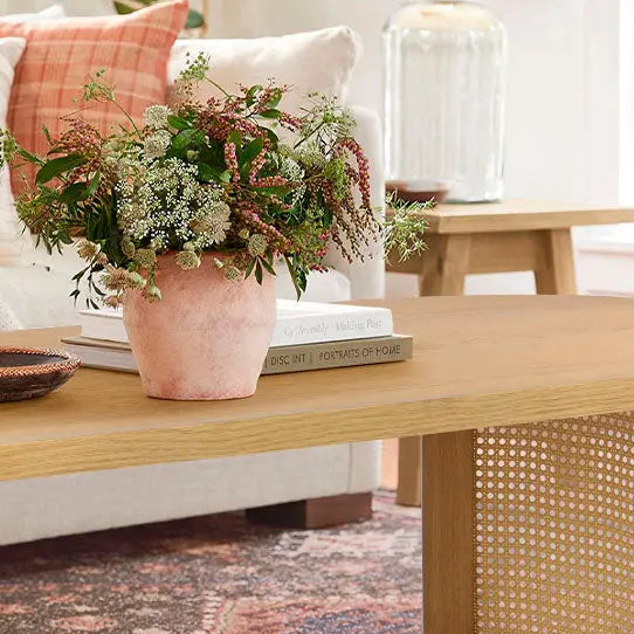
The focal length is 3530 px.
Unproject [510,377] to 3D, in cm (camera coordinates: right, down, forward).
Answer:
(22, 7, 394)

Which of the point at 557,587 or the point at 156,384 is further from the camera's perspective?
the point at 557,587

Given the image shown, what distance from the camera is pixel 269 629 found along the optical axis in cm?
533

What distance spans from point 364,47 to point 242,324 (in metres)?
5.71

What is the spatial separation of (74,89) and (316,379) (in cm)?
279

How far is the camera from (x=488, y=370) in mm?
4025

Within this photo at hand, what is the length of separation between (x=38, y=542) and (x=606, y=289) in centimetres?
257

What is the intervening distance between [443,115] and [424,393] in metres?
3.65

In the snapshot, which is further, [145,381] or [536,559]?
[536,559]

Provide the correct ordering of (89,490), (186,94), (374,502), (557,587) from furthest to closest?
(374,502)
(89,490)
(557,587)
(186,94)

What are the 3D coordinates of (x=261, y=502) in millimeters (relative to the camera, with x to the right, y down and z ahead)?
(-100, 334, 6359)

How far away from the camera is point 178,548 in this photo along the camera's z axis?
630cm

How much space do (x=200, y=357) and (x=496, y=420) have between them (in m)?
0.33

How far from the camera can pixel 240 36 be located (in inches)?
389

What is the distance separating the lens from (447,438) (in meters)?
4.67

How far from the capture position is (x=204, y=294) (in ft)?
12.2

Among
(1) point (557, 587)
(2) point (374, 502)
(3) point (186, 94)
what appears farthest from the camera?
(2) point (374, 502)

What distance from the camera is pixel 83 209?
12.0ft

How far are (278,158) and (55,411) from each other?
351 millimetres

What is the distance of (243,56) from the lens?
681 centimetres

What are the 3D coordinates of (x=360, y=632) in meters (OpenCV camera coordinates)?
(0.07, 0.47, 5.31)

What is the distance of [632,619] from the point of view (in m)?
4.45

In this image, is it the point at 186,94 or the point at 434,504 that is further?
the point at 434,504
